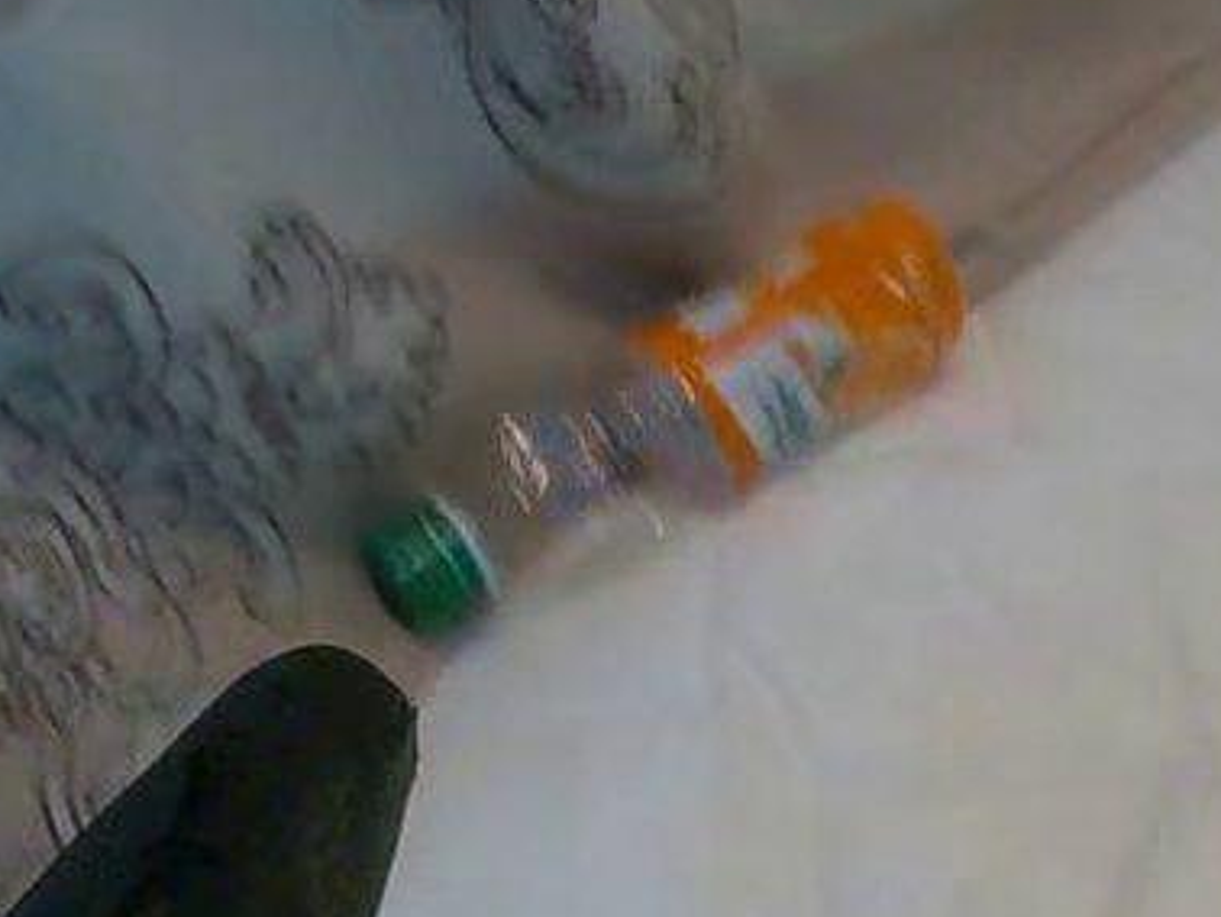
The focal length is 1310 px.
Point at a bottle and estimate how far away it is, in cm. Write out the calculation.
Location: (780, 363)
Edges: (381, 597), (951, 259)
Size in the image = sqrt((951 - 381)^2 + (597 - 259)^2) = 663 px
Real size: about 18.6 cm
Distance from the camera = focal length * real size / size in the image = 1310 * 18.6 / 663 = 36.8 cm
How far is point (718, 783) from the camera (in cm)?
29.7
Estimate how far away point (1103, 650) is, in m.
0.32
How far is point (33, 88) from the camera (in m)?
0.23
